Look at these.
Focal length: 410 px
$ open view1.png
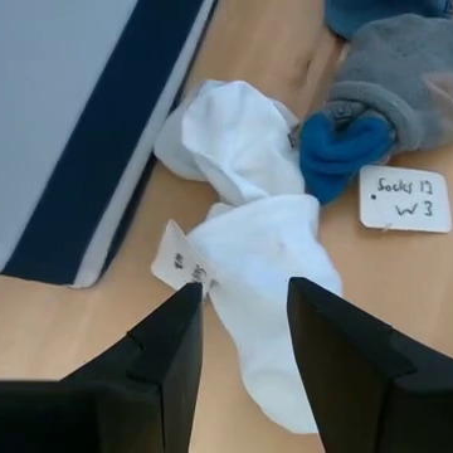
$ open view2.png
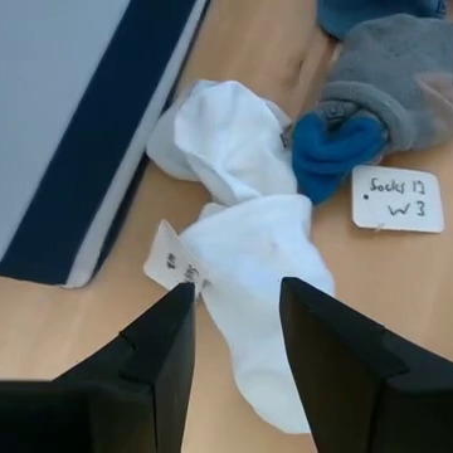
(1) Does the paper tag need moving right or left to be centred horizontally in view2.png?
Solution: Left
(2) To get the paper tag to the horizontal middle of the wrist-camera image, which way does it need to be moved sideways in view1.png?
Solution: Left
